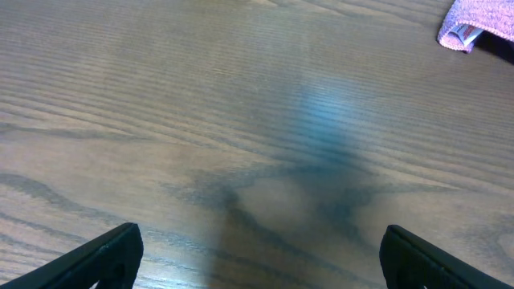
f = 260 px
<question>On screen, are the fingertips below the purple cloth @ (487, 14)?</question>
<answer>yes</answer>
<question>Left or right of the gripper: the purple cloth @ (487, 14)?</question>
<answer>right</answer>
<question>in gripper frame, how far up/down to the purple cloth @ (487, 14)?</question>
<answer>up 7.5 centimetres</answer>
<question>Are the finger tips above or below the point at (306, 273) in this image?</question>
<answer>above</answer>
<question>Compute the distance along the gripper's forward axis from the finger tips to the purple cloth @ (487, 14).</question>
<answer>21.3 centimetres</answer>
